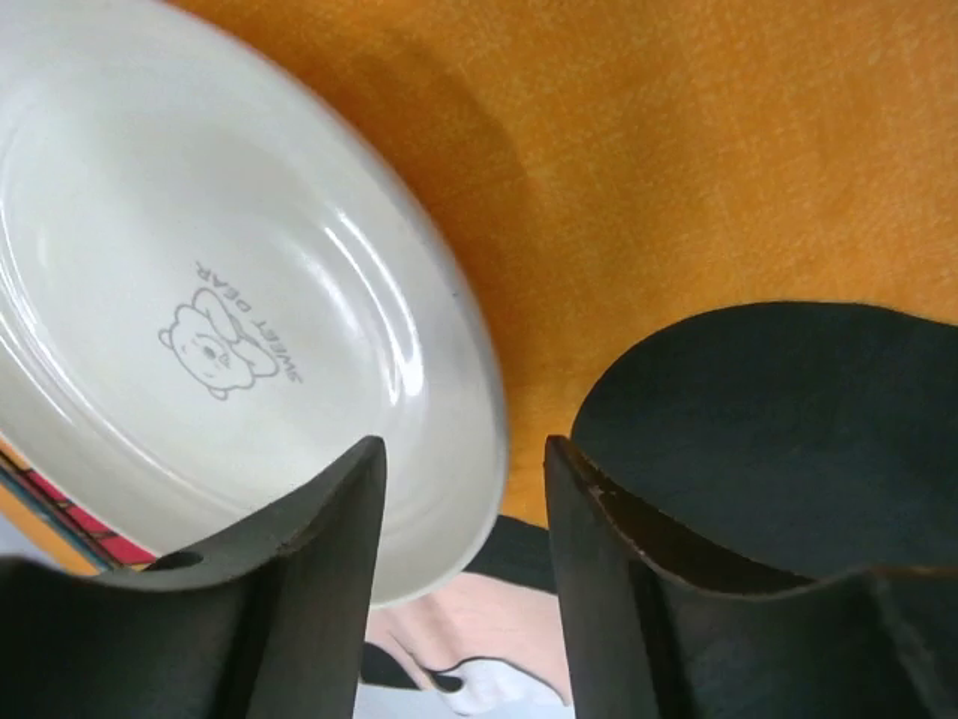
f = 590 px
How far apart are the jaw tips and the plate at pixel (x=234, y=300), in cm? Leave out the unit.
8.2
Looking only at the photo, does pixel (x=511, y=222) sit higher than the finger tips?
yes
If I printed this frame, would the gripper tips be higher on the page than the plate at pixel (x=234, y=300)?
no
